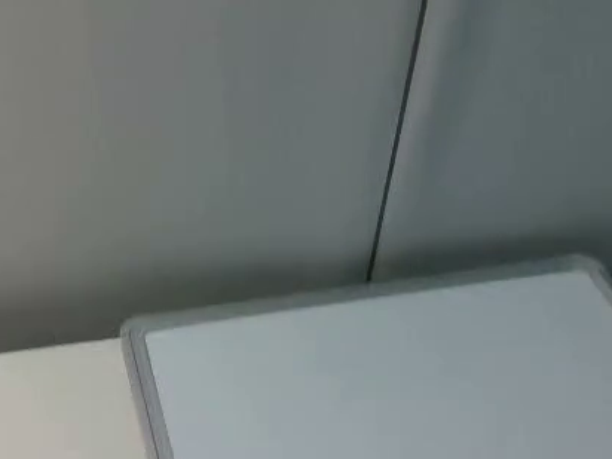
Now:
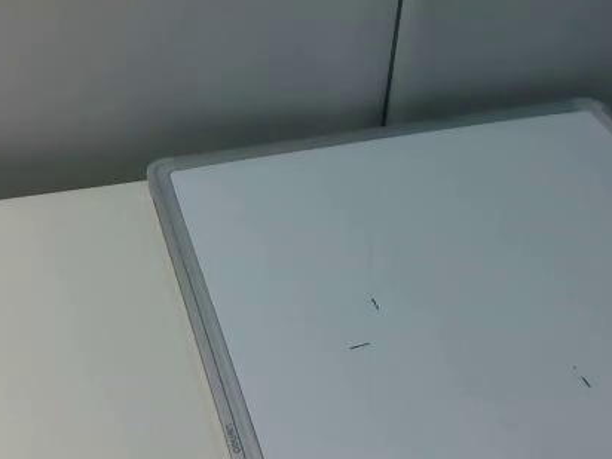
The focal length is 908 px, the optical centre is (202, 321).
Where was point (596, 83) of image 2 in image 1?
[591, 236]
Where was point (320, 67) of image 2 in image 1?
[305, 224]
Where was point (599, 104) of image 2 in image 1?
[595, 264]
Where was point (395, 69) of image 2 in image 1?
[384, 225]
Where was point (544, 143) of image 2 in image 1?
[537, 310]
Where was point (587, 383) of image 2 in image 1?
out of view
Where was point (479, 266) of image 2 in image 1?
out of view
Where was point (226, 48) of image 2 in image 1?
[207, 207]
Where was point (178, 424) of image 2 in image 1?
out of view
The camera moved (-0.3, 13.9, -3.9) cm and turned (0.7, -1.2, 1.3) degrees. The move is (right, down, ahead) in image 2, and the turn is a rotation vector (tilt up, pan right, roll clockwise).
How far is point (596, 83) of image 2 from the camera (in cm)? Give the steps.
Same point in image 1: (591, 236)
Lens distortion: small
Corrected for the turn = (591, 236) rotated by (-0.7, 1.2, -1.3) degrees = (611, 237)
Shift in y = 237 - 83 = 154 px
Pixels from centre = 237 - 321 = -84 px
Depth = (focal length * move down - pixels from centre * move ahead) / shift = (908 * 13.9 - (-84) * (-3.9)) / 154 = (12621.2 - 327.6) / 154 = 12293.6 / 154 = 79.8 cm
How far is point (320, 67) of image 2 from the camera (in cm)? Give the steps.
Same point in image 1: (305, 224)
Lens distortion: small
Corrected for the turn = (305, 224) rotated by (-0.7, 1.2, -1.3) degrees = (322, 232)
Shift in y = 232 - 67 = 165 px
Pixels from centre = 232 - 321 = -89 px
Depth = (focal length * move down - pixels from centre * move ahead) / shift = (908 * 13.9 - (-89) * (-3.9)) / 165 = (12621.2 - 347.1) / 165 = 12274.1 / 165 = 74.4 cm
